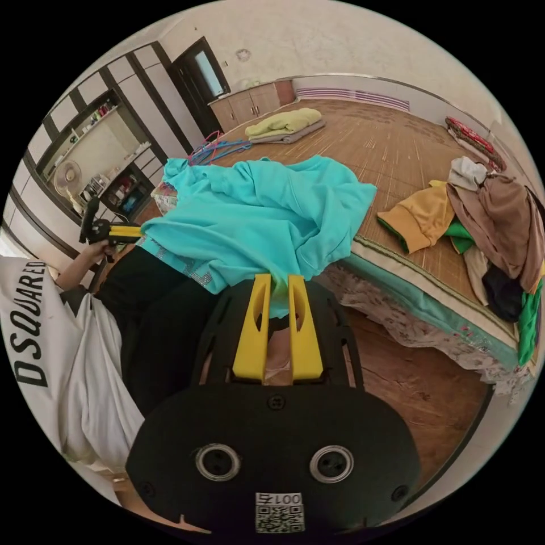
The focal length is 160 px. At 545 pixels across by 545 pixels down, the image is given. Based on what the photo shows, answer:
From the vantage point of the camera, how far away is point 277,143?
1.668 ft

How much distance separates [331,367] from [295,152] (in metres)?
0.597

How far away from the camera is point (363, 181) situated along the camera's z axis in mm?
313

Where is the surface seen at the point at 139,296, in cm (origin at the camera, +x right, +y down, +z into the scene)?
(-24.8, 3.5, 23.2)

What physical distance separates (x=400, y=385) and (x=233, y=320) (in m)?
0.842

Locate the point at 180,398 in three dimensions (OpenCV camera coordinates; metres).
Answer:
(-0.034, 0.044, 0.042)

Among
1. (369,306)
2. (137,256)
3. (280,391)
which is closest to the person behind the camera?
(280,391)

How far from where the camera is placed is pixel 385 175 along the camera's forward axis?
1.024 ft

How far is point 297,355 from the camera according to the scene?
0.065m

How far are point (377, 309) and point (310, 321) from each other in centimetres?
37.6

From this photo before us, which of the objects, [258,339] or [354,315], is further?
[354,315]

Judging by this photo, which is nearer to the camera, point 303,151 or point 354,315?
point 303,151

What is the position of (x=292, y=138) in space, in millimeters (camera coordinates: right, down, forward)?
(68, -519, 463)

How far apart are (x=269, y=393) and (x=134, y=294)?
1.041 feet

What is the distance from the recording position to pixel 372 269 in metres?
0.237

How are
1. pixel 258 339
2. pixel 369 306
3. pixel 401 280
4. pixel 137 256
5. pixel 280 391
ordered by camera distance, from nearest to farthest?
1. pixel 280 391
2. pixel 258 339
3. pixel 401 280
4. pixel 137 256
5. pixel 369 306

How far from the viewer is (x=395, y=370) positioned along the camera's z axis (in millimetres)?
513

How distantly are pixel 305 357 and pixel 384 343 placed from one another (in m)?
0.753

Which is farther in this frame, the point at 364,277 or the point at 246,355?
the point at 364,277

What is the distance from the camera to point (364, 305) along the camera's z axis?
40.2 centimetres

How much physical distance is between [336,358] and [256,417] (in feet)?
0.134

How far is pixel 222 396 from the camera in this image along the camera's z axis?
45 millimetres

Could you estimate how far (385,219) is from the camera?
0.788 feet
